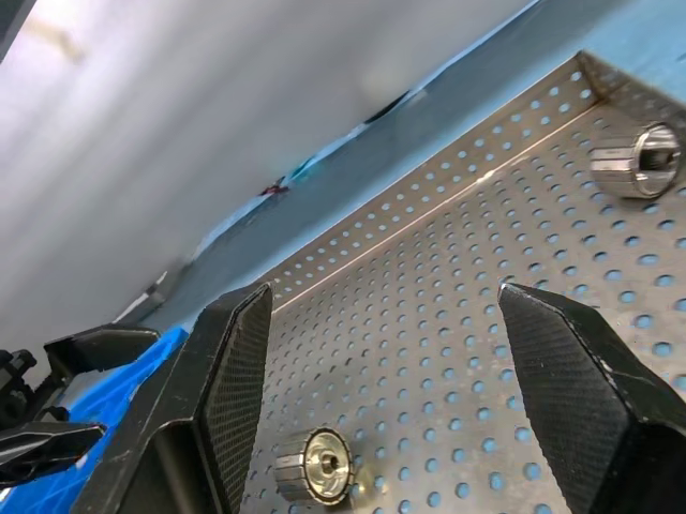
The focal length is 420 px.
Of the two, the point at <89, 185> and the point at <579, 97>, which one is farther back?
point at <89, 185>
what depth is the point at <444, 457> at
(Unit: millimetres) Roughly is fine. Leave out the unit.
191
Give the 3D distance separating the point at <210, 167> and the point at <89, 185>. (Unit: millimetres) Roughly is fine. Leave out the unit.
246
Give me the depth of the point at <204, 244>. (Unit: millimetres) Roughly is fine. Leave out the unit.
948
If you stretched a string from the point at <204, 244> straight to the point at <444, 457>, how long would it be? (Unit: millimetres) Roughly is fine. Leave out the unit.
842
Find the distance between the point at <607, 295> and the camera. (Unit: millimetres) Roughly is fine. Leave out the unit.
190
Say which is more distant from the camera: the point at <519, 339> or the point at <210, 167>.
point at <210, 167>
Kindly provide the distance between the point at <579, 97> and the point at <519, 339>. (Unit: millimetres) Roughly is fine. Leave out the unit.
271
